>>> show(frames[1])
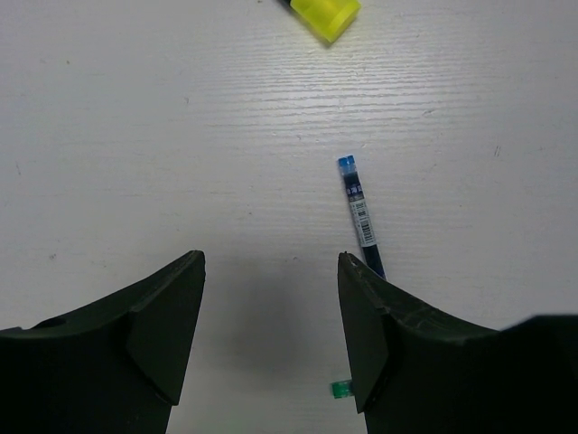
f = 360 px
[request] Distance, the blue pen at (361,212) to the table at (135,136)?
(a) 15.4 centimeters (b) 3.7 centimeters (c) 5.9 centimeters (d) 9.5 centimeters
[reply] (a) 15.4 centimeters
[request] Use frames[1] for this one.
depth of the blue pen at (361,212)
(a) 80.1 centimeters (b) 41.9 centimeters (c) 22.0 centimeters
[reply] (c) 22.0 centimeters
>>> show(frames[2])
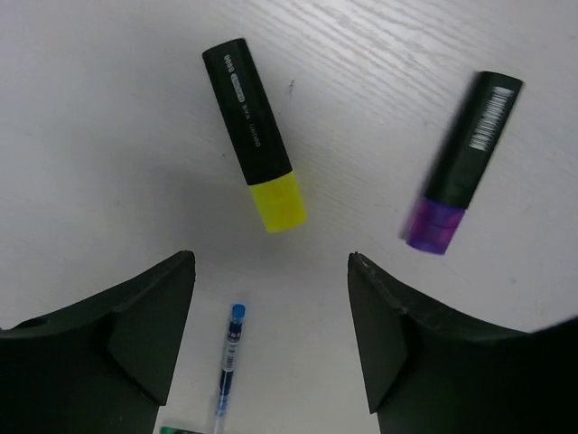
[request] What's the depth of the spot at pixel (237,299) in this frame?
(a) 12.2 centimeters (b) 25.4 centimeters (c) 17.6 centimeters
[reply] (b) 25.4 centimeters
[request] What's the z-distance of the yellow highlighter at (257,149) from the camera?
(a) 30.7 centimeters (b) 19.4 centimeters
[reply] (b) 19.4 centimeters
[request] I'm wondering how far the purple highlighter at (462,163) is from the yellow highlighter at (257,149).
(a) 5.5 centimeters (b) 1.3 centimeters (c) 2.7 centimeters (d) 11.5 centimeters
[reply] (d) 11.5 centimeters
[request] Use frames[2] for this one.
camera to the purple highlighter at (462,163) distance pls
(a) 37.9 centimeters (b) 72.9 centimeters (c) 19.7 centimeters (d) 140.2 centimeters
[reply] (c) 19.7 centimeters
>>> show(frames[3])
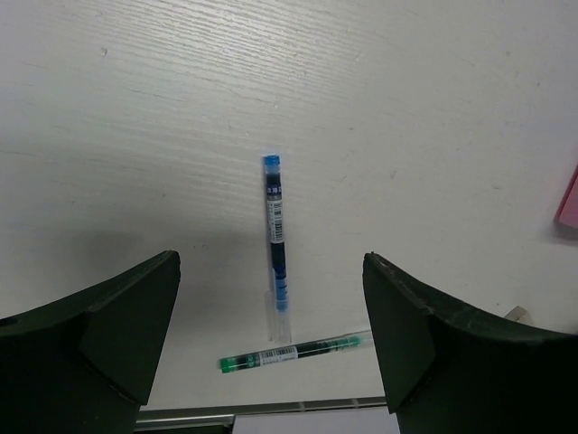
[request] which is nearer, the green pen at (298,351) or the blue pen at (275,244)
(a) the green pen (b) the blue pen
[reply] (b) the blue pen
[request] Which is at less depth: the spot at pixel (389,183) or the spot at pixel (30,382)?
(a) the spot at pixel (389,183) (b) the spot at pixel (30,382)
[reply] (b) the spot at pixel (30,382)
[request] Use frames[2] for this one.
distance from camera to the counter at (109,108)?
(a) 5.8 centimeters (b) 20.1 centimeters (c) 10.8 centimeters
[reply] (b) 20.1 centimeters
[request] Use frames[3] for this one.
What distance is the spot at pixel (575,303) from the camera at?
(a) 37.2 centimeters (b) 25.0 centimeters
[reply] (a) 37.2 centimeters
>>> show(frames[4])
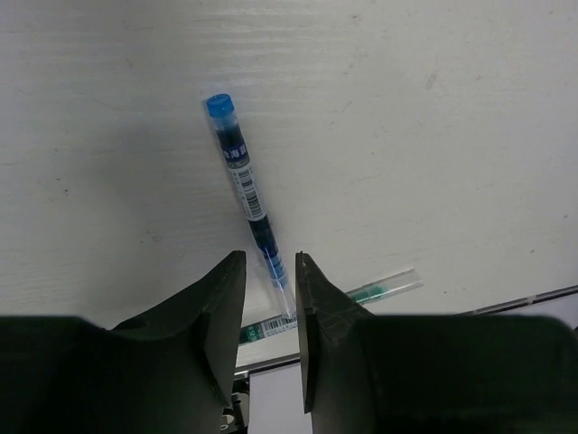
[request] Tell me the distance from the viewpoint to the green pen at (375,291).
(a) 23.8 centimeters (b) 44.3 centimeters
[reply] (a) 23.8 centimeters
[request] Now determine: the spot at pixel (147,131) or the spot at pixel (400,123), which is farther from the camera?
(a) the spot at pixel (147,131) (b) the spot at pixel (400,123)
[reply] (b) the spot at pixel (400,123)
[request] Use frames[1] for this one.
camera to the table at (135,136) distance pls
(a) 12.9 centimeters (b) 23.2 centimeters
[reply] (b) 23.2 centimeters
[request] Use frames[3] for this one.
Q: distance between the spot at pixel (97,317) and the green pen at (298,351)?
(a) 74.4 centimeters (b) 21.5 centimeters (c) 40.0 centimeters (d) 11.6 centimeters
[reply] (b) 21.5 centimeters
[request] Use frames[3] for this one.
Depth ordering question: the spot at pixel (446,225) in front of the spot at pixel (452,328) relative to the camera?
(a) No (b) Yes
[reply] (a) No
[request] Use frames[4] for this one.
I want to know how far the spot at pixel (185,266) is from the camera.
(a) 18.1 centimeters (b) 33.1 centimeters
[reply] (a) 18.1 centimeters
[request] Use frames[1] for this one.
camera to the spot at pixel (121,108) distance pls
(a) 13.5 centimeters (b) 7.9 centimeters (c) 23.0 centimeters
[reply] (c) 23.0 centimeters
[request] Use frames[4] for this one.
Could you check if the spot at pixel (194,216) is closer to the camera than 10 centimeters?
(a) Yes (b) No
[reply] (b) No
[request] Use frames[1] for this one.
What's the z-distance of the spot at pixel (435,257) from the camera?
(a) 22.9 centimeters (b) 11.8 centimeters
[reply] (a) 22.9 centimeters
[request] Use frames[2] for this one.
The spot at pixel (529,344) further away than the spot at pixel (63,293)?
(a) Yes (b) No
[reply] (b) No
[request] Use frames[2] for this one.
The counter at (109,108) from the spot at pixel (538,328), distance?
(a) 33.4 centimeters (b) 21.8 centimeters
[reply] (a) 33.4 centimeters
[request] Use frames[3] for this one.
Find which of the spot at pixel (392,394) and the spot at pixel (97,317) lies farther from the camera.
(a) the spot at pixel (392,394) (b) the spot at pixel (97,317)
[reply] (a) the spot at pixel (392,394)
